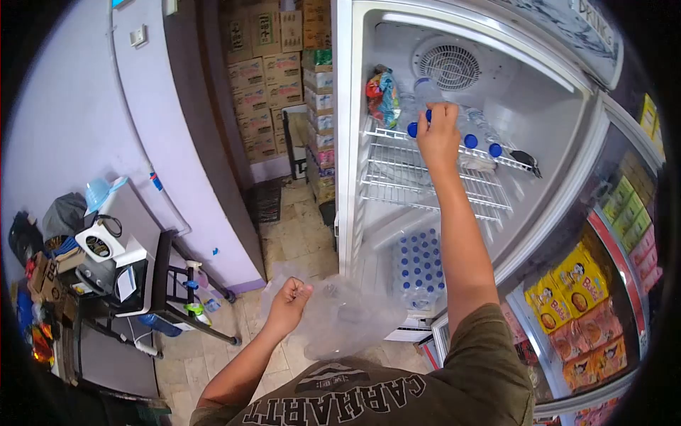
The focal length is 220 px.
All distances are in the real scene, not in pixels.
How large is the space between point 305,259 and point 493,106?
5.054 ft

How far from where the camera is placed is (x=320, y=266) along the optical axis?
159.7cm

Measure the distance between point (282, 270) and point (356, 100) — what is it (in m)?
0.433

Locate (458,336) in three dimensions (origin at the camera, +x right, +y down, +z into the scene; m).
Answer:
(0.163, 0.161, 0.232)

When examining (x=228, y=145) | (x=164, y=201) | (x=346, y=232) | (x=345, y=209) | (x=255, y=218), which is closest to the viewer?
(x=345, y=209)

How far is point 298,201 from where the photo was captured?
2.115 metres

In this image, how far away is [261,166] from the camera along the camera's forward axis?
7.390ft

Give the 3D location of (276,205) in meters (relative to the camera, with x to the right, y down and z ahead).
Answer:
(-0.616, -0.117, 2.106)

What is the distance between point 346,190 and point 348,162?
0.076 m

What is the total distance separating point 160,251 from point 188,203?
30.0cm

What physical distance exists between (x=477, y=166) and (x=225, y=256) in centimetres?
126.5

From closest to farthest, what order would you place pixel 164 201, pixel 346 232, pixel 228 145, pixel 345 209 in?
pixel 345 209
pixel 346 232
pixel 164 201
pixel 228 145

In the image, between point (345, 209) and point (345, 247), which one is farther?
point (345, 247)

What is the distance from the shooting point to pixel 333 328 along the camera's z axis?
53.7cm

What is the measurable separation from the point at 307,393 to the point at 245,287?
1.339 m

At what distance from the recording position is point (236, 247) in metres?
1.080

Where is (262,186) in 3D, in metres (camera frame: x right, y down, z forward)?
(-0.863, -0.350, 2.360)

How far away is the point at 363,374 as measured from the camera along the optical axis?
0.286 meters

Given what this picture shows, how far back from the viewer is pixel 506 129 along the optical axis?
0.464 meters

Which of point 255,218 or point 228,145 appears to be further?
point 255,218

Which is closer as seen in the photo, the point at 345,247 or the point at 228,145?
the point at 345,247

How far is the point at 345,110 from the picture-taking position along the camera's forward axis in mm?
352

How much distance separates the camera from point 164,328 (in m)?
1.064
